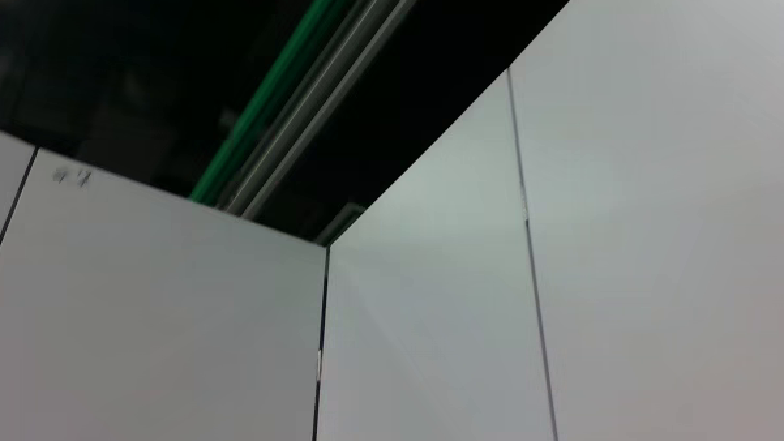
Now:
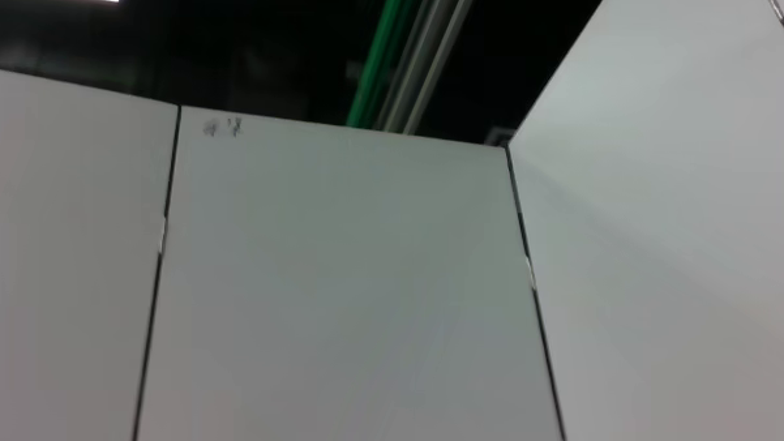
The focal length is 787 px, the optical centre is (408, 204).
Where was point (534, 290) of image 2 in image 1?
[318, 381]
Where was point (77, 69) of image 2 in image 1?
out of view
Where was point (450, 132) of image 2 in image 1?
[308, 198]
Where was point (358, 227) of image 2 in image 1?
[173, 295]
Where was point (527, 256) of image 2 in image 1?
[320, 349]
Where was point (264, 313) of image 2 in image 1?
[63, 358]
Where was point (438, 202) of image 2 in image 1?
[254, 286]
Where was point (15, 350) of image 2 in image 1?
out of view
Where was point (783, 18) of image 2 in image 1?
[527, 220]
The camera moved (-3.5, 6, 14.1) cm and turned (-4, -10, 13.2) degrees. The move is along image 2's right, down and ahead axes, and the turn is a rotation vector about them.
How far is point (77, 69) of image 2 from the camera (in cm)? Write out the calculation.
Match in image 1: out of view, so can't triangulate
Depth ≈ 277.2 cm
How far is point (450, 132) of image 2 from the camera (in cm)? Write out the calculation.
Match in image 1: (308, 198)
Lens distortion: small
With the camera's turn undone = (308, 198) rotated by (4, 10, -13.2) degrees = (440, 151)
Disparity in y = 151 - 132 = 19 px
Pixels from centre = 151 - 204 = -53 px
Depth = (focal length · move down - pixels from centre · move ahead) / disparity = (787 · 6 - (-53) · 14.1) / 19 = (4722 - (-747.3)) / 19 = 5469.3 / 19 = 287.9 cm
